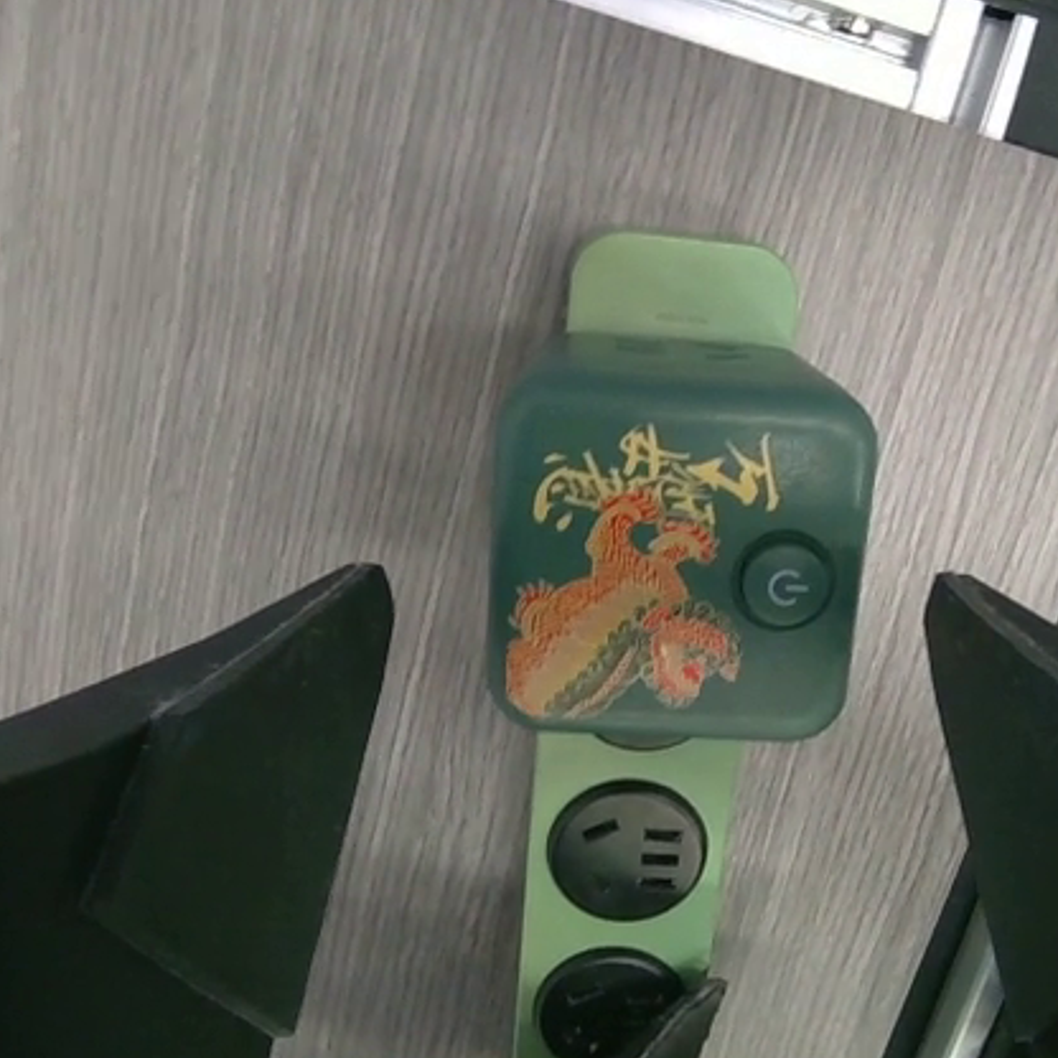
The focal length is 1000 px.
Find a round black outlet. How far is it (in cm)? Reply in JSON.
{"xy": [626, 843], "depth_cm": 22.4}
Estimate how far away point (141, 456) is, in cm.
22.5
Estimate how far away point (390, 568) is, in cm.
23.6
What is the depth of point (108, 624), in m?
0.23
